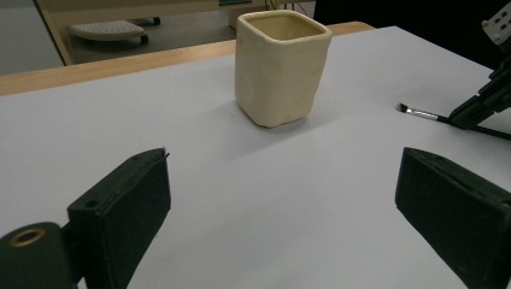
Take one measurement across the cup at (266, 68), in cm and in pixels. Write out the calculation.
Actual span ~ 9.7 cm
Endpoints: (235, 68), (323, 68)
Apparent span = 323 - 235 = 88 px
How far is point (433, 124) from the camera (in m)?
0.351
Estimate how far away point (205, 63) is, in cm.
41.9
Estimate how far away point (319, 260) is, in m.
0.204
